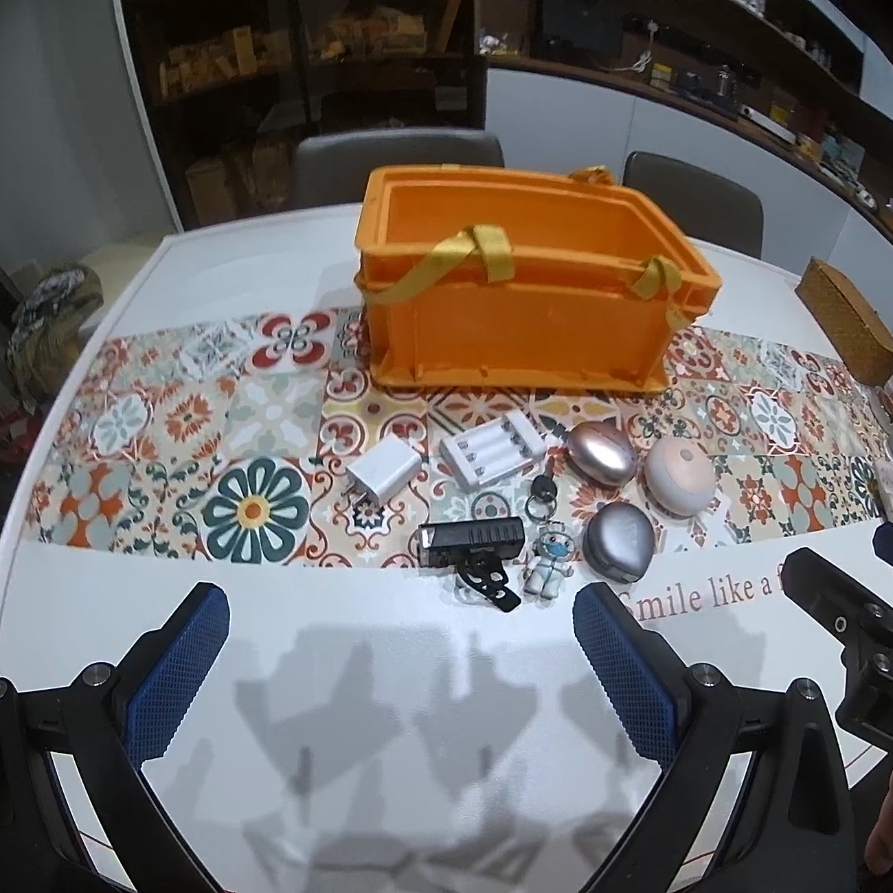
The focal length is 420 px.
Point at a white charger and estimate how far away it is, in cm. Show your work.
Pixel: (380, 476)
Edges: (359, 491), (411, 446)
Apparent size = √((411 − 359)² + (491 − 446)²) = 69 px
Physical size ≈ 5.2 cm
Depth = focal length × physical size / apparent size = 420 × 5.2 / 69 = 31.7 cm
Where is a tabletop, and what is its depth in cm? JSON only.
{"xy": [338, 687], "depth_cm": 25.2}
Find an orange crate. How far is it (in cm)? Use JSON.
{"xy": [516, 330], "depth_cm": 32.0}
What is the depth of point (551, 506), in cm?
31.3
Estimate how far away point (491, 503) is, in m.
0.317
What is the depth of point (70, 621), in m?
0.269
